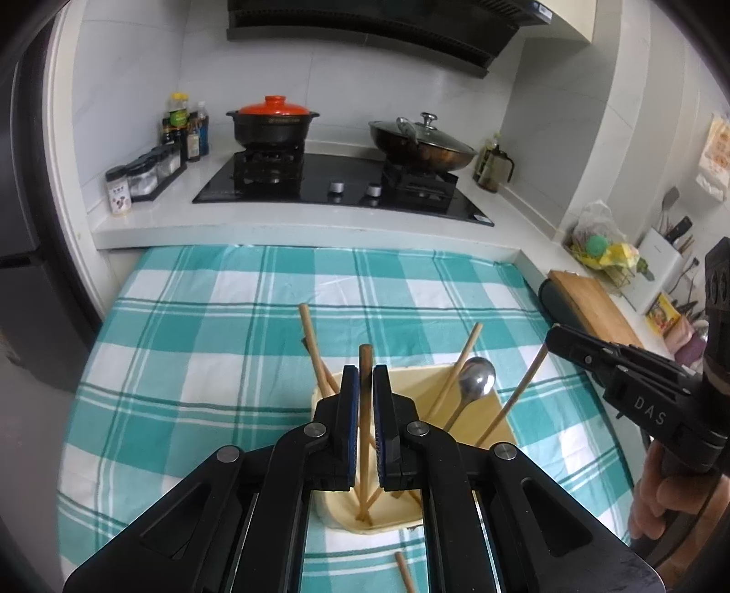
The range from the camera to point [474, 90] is 31 in.
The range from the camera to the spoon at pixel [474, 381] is 9 in.
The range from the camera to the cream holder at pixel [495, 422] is 8 in.
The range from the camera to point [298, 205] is 22 in.
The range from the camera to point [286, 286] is 18 in.
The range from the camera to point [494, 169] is 36 in.
